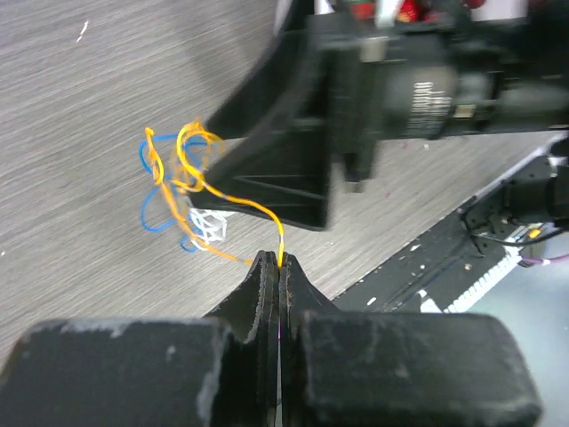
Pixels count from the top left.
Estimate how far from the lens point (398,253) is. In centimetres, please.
approx. 44.9 centimetres
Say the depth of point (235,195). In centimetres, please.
approx. 18.5 centimetres
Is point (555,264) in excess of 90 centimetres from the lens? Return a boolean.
false
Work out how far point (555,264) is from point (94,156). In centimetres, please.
approx. 67.2 centimetres
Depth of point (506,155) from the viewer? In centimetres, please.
approx. 52.6 centimetres
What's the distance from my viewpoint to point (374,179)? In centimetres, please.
approx. 44.2 centimetres
